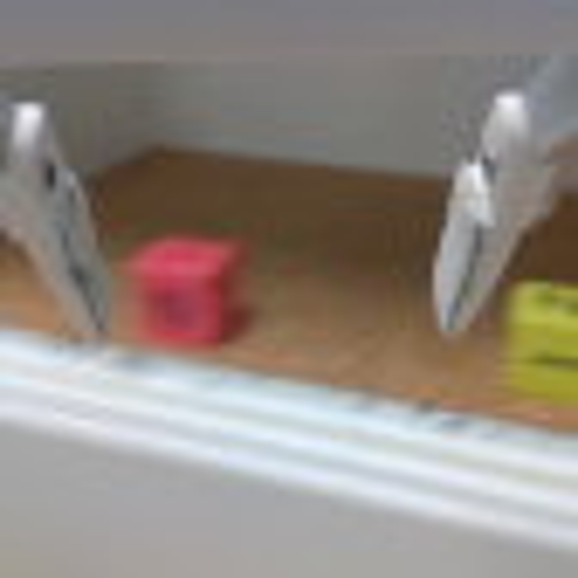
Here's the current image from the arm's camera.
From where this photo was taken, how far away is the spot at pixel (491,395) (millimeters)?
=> 330 millimeters.
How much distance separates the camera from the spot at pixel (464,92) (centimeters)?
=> 57.9 centimeters.
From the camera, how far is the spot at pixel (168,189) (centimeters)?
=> 57.0 centimeters.
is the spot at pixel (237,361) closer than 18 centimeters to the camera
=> No.
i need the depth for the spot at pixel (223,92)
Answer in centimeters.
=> 63.9 centimeters.
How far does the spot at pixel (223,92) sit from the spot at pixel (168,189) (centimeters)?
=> 12.3 centimeters.
